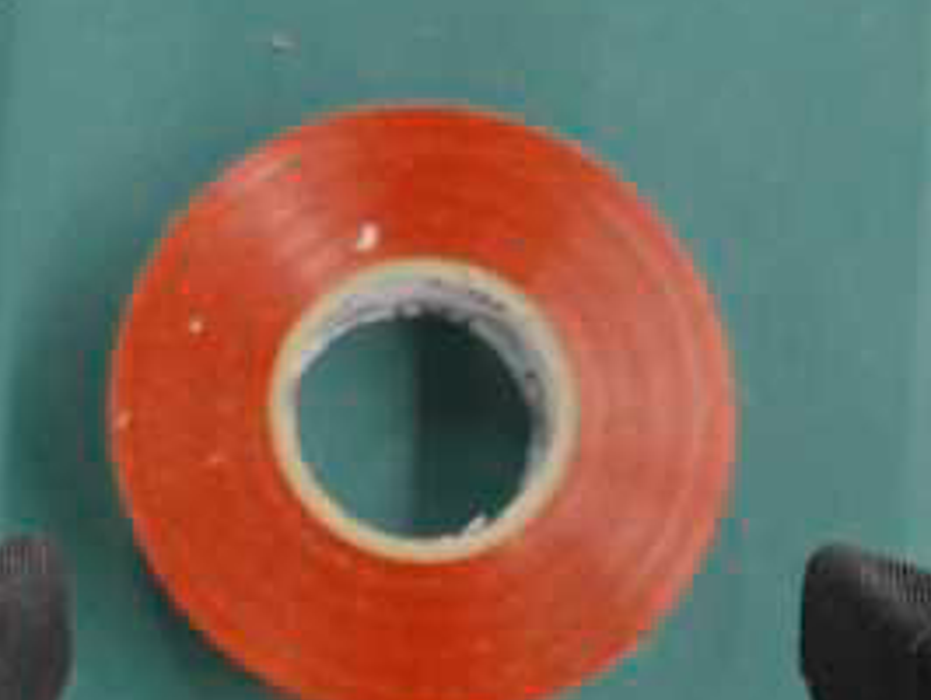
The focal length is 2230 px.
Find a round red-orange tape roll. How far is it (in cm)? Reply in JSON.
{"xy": [362, 218], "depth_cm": 26.7}
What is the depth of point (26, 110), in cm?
28.3
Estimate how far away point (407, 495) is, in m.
0.28
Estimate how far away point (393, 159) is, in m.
0.27
